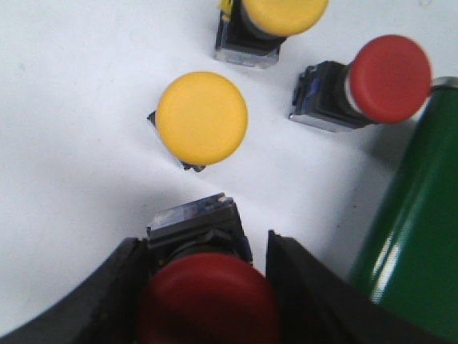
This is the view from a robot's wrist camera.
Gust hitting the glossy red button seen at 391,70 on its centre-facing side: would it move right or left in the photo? right
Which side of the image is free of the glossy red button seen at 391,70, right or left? left
